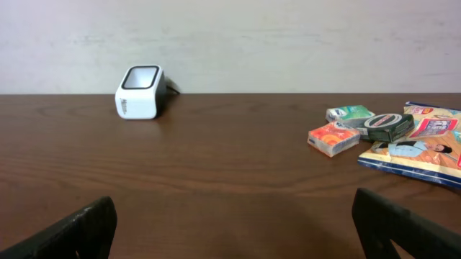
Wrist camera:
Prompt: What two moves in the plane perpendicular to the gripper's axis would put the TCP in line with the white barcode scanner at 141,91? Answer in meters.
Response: left: 0.184 meters and down: 0.059 meters

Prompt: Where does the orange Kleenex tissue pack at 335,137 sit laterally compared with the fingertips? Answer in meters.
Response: right: 0.172 meters

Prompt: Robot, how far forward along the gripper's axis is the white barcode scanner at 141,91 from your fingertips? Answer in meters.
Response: 0.401 meters

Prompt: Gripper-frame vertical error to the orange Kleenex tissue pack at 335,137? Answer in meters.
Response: down: 0.099 meters

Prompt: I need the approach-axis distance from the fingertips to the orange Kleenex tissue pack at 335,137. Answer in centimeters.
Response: 26.9 centimeters

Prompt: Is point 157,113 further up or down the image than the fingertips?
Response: up

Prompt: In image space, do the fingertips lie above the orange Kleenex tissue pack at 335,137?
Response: no

